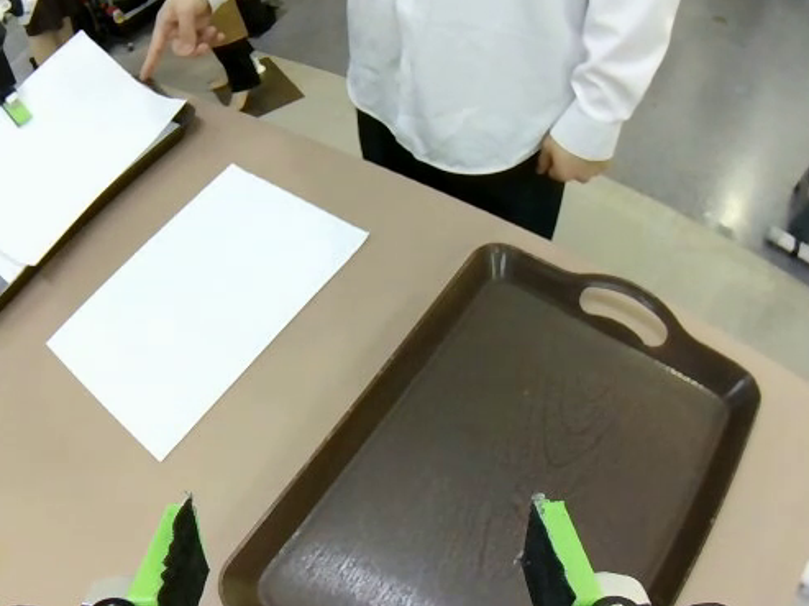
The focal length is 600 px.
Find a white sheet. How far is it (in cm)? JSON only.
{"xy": [184, 317], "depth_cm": 60.8}
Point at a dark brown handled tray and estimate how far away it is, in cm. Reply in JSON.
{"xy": [378, 577], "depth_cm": 42.6}
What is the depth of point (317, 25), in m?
2.274
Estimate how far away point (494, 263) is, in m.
0.527
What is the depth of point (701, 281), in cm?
139.3
